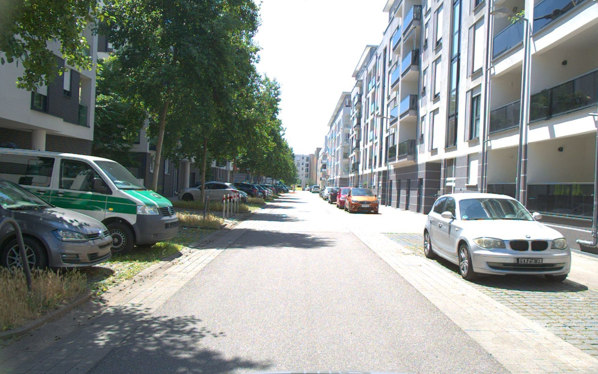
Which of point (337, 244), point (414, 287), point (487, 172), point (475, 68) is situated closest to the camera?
point (414, 287)

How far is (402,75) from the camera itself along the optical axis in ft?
119

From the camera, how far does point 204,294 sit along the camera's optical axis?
273 inches

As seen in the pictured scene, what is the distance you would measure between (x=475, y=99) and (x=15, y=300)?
21.0 metres

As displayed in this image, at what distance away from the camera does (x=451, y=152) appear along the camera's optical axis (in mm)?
25529

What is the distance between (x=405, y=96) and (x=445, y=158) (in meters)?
11.0

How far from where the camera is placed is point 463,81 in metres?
24.1

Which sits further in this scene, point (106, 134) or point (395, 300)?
point (106, 134)

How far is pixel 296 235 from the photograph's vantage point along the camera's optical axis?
1570 centimetres

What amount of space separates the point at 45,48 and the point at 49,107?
42.2 feet

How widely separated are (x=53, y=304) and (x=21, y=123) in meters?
14.3

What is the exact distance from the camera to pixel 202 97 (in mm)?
17381

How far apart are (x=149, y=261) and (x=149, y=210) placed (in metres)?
1.07

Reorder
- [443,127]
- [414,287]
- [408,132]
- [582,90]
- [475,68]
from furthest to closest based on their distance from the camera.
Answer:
[408,132] > [443,127] > [475,68] > [582,90] > [414,287]

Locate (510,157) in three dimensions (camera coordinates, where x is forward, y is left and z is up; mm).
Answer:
(20484, -8407, 1013)

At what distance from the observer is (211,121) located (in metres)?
17.6

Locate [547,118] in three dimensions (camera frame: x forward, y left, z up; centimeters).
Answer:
(1684, -814, 209)

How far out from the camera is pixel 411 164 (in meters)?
34.4

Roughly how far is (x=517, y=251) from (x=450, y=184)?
61.3 feet

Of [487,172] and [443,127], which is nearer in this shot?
[487,172]

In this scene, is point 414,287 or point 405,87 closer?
point 414,287

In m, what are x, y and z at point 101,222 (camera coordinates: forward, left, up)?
(8.40, 3.39, -0.61)

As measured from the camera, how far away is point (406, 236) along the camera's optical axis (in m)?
15.8
